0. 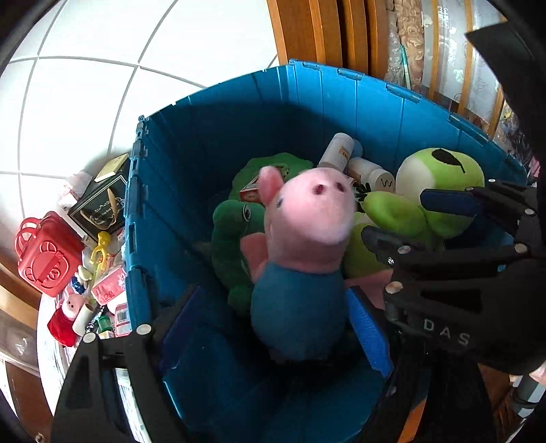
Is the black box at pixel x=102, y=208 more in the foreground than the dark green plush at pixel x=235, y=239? No
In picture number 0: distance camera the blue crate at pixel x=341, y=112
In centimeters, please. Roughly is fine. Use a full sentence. The z-distance from the camera to the blue crate at pixel x=341, y=112 is 37 centimeters.
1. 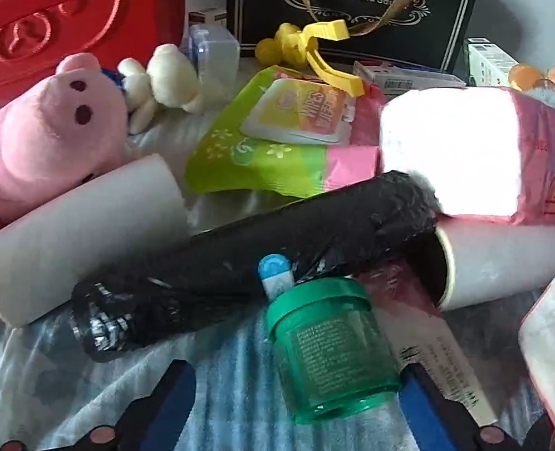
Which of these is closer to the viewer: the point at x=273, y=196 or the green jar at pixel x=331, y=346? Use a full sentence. Of the point at x=273, y=196 and the green jar at pixel x=331, y=346, nearest the camera position is the green jar at pixel x=331, y=346.
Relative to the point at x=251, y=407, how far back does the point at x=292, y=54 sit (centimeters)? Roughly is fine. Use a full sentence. The extra depth of the point at x=292, y=54 over the point at x=251, y=407 is 19 centimeters.
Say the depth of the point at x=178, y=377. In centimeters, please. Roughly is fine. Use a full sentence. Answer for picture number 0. The point at x=178, y=377 lies at roughly 8 centimeters from the camera.
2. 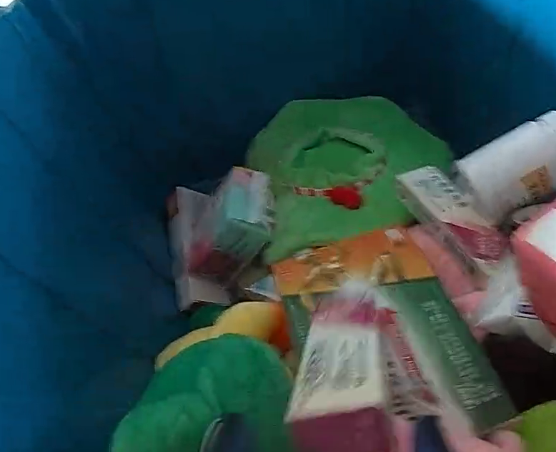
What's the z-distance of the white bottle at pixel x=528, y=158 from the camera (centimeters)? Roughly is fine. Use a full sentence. The white bottle at pixel x=528, y=158 sits 22 centimeters from the camera.
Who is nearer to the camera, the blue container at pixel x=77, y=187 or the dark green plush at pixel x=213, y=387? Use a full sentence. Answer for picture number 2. Comparing how far the blue container at pixel x=77, y=187 and the dark green plush at pixel x=213, y=387 are from the camera, the nearer is the dark green plush.
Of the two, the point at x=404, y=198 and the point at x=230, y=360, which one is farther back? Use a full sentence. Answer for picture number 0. Between the point at x=404, y=198 and the point at x=230, y=360, the object deeper in the scene is the point at x=404, y=198.
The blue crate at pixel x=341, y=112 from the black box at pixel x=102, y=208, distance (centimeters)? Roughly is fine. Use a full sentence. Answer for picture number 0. Going straight from the blue crate at pixel x=341, y=112 to the black box at pixel x=102, y=208 covers 73 centimeters.
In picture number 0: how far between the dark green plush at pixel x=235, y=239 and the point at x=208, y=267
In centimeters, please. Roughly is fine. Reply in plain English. Straight-line distance, the dark green plush at pixel x=235, y=239 to the point at x=208, y=267: 5 centimeters.
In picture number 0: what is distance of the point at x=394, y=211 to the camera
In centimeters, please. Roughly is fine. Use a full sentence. The point at x=394, y=211 appears at a camera distance of 17 centimeters.
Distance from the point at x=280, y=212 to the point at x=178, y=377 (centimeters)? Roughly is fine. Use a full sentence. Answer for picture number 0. The point at x=280, y=212 lies at a distance from the point at x=178, y=377 of about 13 centimeters.
